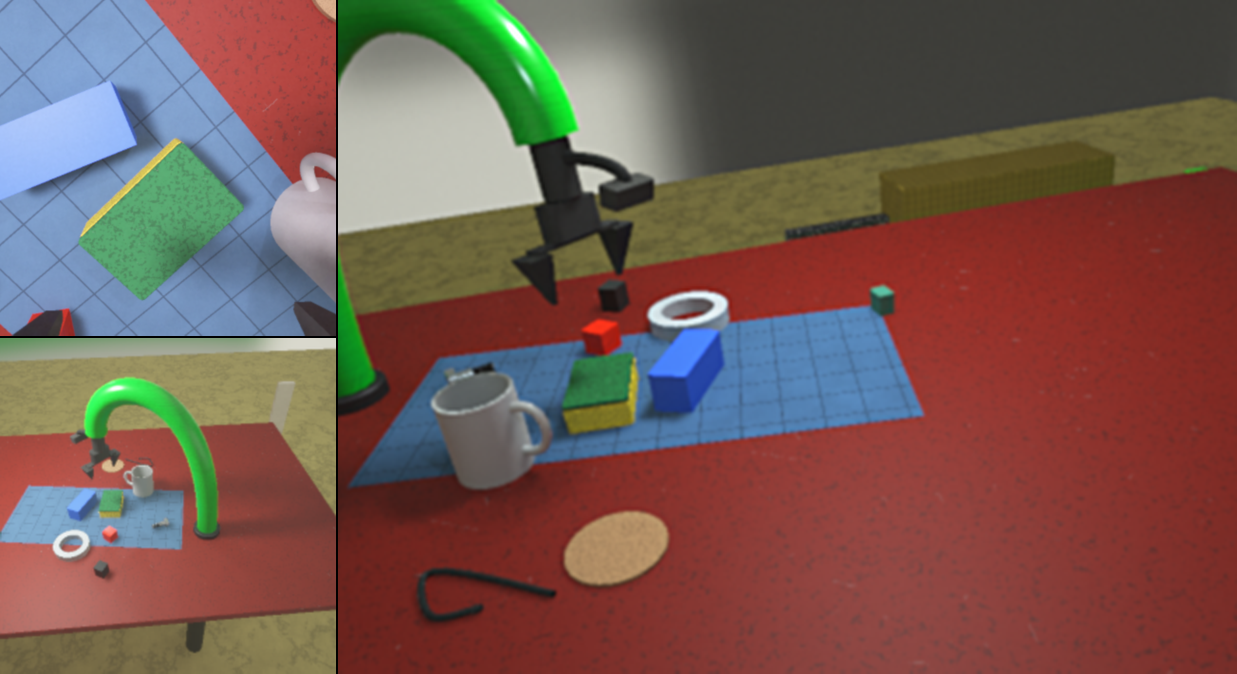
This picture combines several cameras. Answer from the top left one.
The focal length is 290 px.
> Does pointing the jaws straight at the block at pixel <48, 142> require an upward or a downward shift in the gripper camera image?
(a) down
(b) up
b
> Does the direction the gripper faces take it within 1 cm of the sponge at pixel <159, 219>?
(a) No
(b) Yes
a
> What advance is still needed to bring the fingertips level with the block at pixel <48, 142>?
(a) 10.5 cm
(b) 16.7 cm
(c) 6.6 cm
a
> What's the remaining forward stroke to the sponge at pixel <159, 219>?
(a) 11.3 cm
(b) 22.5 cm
a
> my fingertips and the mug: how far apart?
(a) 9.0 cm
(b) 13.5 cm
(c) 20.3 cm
b
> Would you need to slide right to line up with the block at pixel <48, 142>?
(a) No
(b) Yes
a
